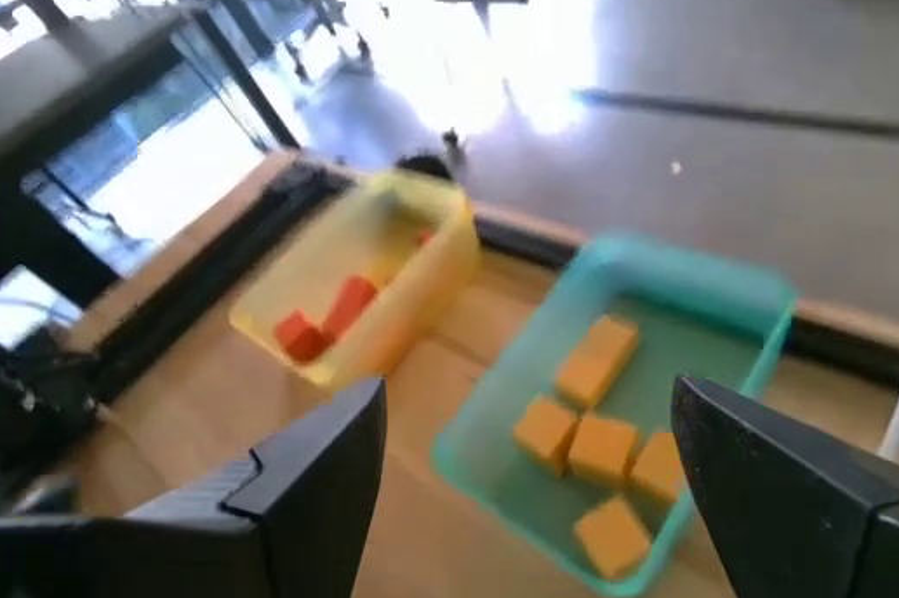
the orange block at (x=357, y=291) lateral side	left
sideways alignment to the teal bin at (x=708, y=306)	13 centimetres to the right
the yellow bin at (x=360, y=240) depth	53 centimetres
distance, fingertips to the brightly pale block at (x=597, y=360)	27 centimetres
the yellow bin at (x=360, y=240) lateral position vs fingertips	13 centimetres to the left
the orange block at (x=357, y=291) distance to camera	48 centimetres
the teal bin at (x=708, y=306) distance from lens	35 centimetres
